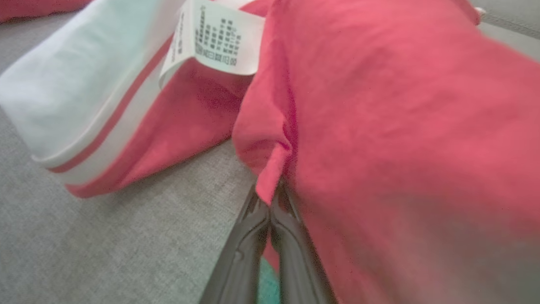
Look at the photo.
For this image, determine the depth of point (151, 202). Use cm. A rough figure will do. Around 11 centimeters
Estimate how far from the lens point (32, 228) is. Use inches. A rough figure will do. Around 4 inches
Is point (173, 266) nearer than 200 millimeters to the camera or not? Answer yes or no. Yes
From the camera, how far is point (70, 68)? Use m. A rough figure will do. Around 0.08 meters
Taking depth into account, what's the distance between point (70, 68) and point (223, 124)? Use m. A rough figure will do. Around 0.06 meters
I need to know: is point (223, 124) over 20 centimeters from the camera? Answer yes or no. No
